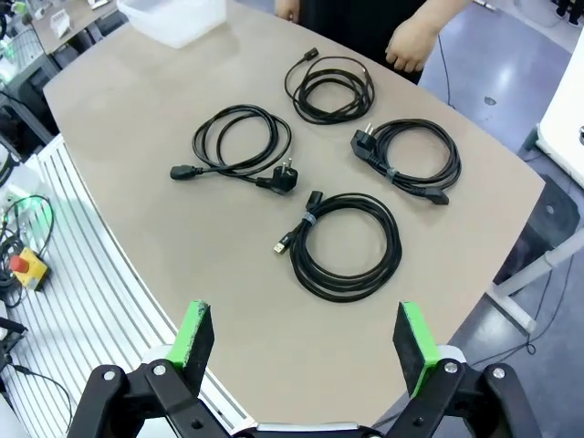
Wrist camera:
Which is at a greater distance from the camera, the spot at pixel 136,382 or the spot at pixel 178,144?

spot at pixel 178,144

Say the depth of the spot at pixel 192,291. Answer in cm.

45.3

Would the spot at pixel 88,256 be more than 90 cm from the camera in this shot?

nope

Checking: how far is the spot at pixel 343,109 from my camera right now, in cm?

56.2

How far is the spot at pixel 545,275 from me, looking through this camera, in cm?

118.8

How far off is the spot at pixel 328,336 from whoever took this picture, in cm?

41.0

